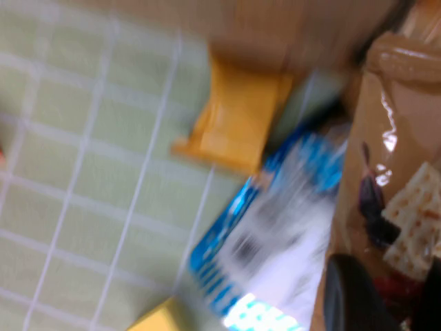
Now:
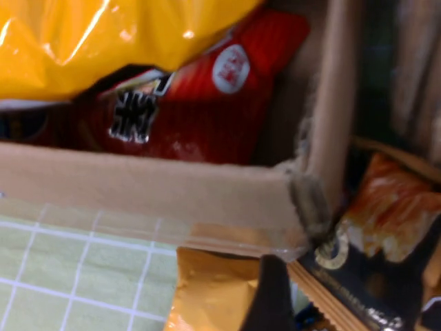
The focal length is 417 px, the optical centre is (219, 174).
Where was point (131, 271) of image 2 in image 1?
[157, 69]
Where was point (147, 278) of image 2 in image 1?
[173, 77]
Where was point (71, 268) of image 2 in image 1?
[99, 58]
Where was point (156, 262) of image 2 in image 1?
[181, 63]
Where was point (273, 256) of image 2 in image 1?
on the gripper
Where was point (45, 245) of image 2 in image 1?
[70, 32]
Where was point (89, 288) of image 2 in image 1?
[114, 80]
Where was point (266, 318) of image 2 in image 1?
on the gripper
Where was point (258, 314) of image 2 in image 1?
on the gripper
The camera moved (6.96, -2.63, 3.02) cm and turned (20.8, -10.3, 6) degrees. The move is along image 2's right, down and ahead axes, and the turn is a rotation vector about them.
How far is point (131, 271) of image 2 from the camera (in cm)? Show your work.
In image 1: (157, 69)
Lens distortion: small
Without the rotation = (157, 69) rotated by (-20.8, 10.3, -6) degrees = (231, 226)
Parallax in x = 231 − 131 = 100 px
Pixels from centre = 231 − 219 = 12 px
Depth = (focal length × move right − pixels from centre × move ahead) / parallax = (417 × 6.96 − 12 × 3.02) / 100 = (2902.32 − 36.24) / 100 = 2866.08 / 100 = 28.7 cm
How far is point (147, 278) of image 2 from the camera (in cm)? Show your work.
In image 1: (173, 77)
Lens distortion: small
Without the rotation = (173, 77) rotated by (-20.8, 10.3, -6) degrees = (247, 232)
Parallax in x = 247 − 147 = 100 px
Pixels from centre = 247 − 219 = 28 px
Depth = (focal length × move right − pixels from centre × move ahead) / parallax = (417 × 6.96 − 28 × 3.02) / 100 = (2902.32 − 84.56) / 100 = 2817.76 / 100 = 28.2 cm
